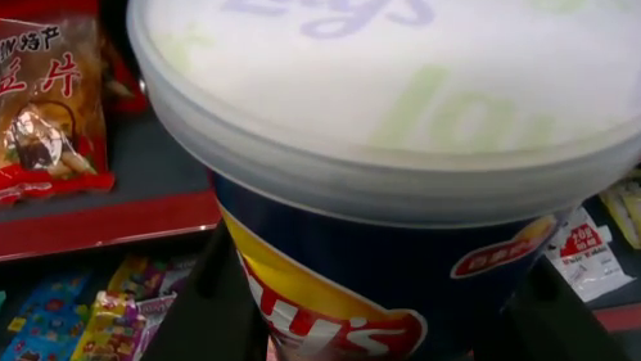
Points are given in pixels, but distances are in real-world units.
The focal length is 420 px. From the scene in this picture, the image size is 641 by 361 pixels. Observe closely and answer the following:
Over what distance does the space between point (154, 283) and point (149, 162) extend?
1.508ft

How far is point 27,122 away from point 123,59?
0.157 metres

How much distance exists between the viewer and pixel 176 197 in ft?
1.349

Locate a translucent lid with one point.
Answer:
[414, 66]

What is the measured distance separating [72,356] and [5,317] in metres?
0.194

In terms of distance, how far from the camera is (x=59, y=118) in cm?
44.0

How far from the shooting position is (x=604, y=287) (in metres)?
0.689

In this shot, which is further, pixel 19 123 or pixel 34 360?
pixel 34 360

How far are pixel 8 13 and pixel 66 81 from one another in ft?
0.397

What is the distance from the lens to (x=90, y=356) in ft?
2.425

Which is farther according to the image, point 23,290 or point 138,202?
point 23,290

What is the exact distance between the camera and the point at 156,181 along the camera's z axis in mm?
430

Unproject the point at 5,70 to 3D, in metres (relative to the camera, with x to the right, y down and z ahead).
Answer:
(-0.346, -0.122, 0.470)

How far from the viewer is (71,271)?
87.5 centimetres

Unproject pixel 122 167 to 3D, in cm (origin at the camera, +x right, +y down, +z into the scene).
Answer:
(-21.4, -1.3, 45.9)

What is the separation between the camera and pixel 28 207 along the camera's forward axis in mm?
437

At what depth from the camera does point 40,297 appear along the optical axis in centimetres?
84.4

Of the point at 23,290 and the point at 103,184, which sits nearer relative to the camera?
the point at 103,184
